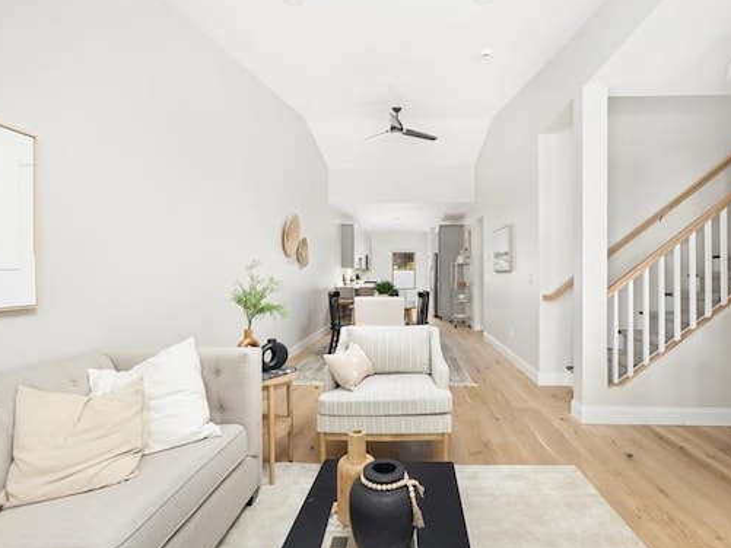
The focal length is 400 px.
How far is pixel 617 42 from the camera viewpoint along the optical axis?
256 centimetres

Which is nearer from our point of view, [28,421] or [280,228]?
[28,421]

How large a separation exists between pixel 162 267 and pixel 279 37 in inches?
85.3

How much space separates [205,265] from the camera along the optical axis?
3348 mm

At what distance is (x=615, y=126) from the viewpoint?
369 cm

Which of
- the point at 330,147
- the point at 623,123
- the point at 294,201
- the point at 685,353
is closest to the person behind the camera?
the point at 685,353

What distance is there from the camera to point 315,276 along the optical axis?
666cm

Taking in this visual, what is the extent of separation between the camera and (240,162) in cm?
395

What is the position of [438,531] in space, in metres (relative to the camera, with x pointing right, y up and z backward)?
(0.22, -0.77, -1.17)

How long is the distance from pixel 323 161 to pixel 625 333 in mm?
5327

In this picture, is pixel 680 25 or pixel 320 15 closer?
pixel 680 25

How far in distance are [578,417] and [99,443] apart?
3057mm

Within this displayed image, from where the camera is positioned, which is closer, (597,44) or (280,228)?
(597,44)

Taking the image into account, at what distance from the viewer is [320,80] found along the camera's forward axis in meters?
4.37

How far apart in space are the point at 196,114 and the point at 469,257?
626 cm

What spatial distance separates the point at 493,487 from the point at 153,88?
3.18m

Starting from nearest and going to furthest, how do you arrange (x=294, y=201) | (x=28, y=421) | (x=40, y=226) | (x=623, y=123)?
(x=28, y=421) < (x=40, y=226) < (x=623, y=123) < (x=294, y=201)

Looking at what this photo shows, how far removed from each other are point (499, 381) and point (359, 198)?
4.41m

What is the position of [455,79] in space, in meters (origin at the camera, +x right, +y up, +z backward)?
(0.97, 2.06, -4.20)

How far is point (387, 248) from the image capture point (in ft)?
41.9

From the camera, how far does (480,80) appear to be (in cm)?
422

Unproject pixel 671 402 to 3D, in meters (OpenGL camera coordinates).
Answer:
(2.34, -0.98, -2.83)

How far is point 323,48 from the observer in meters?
3.68
